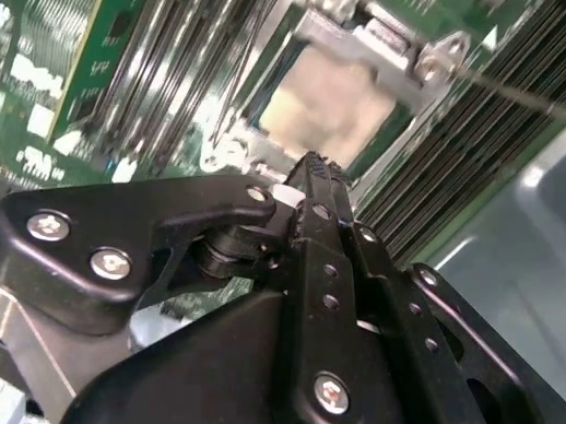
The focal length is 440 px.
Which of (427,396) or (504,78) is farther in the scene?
(504,78)

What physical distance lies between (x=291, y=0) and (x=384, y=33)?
3.5 centimetres

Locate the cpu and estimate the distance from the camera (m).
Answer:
(326,112), 0.169 m

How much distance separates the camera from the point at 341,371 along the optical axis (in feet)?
0.220

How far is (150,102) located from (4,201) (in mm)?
112

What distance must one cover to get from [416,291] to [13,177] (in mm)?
182

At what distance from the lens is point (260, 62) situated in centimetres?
16.4

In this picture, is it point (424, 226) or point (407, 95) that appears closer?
point (407, 95)

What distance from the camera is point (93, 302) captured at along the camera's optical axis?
0.210 ft

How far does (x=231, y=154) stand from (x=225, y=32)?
48 millimetres

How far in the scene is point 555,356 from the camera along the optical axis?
14.4 centimetres

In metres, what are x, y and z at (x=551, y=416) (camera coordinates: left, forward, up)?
(-0.054, 0.086, -0.041)

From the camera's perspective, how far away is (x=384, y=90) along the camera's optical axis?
0.166m

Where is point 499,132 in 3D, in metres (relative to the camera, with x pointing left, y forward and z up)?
(-0.091, 0.180, 0.033)

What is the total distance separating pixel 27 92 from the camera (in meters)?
0.173

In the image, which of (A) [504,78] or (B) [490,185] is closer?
(A) [504,78]

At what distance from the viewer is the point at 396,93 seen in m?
0.167

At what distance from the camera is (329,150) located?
7.01 inches
